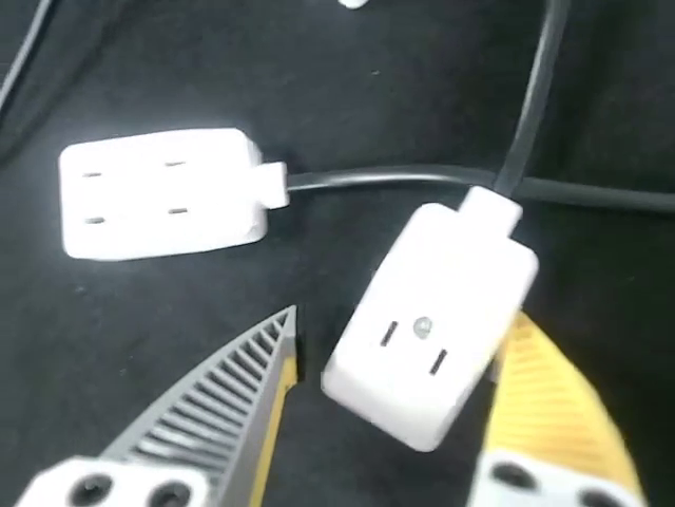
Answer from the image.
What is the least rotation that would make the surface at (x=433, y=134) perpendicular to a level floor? 90°.
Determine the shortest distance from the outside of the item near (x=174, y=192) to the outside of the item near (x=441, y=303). 3.0 centimetres.
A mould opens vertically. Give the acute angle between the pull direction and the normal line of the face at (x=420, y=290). 2°.
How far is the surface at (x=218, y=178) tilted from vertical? 63°.
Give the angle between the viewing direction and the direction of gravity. 12°.
